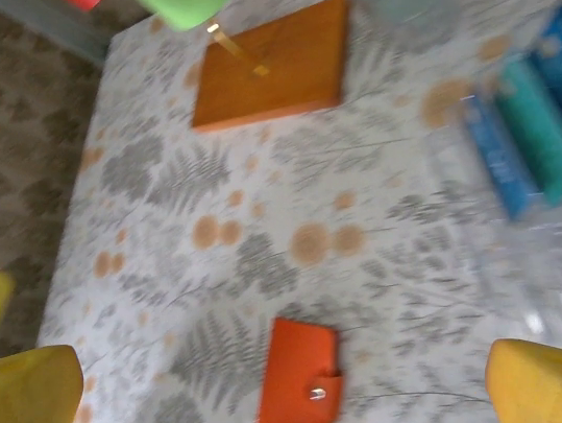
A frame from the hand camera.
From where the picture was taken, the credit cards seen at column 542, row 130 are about 22 centimeters away.
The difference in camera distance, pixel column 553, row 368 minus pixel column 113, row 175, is -57 centimeters.
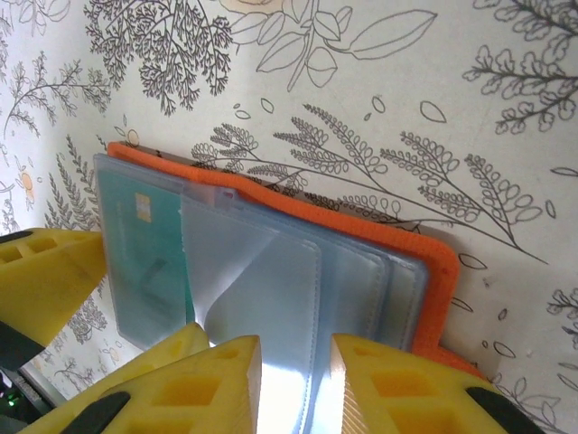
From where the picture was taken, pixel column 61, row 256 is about 16 centimeters away.
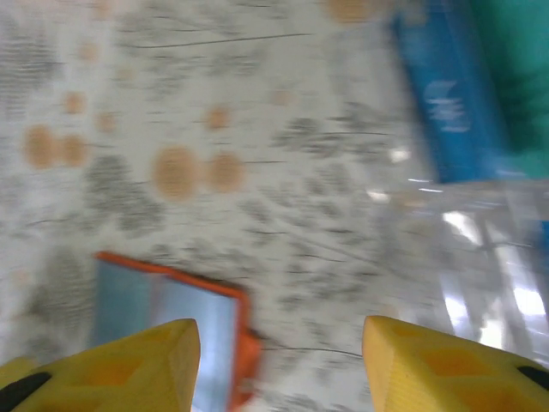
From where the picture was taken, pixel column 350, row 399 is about 22 centimeters away.
